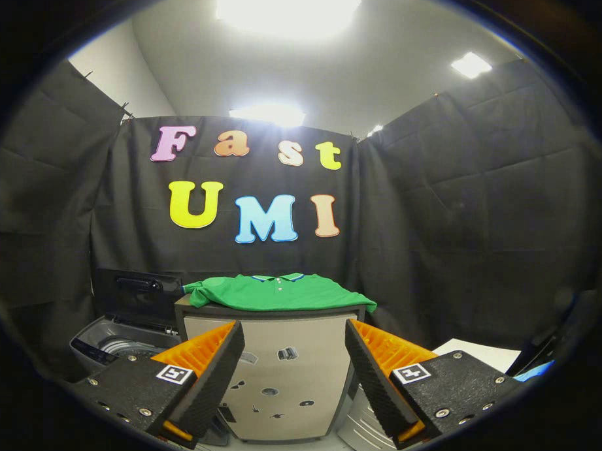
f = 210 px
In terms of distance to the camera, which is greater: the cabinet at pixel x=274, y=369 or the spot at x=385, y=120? spot at x=385, y=120
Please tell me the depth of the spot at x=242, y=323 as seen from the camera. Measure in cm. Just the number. 33.0
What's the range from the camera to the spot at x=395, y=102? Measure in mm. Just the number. 2250
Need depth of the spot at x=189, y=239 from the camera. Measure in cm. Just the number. 106.5
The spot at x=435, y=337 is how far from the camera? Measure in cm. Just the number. 70.6
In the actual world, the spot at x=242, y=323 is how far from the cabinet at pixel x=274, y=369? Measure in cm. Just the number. 14.2
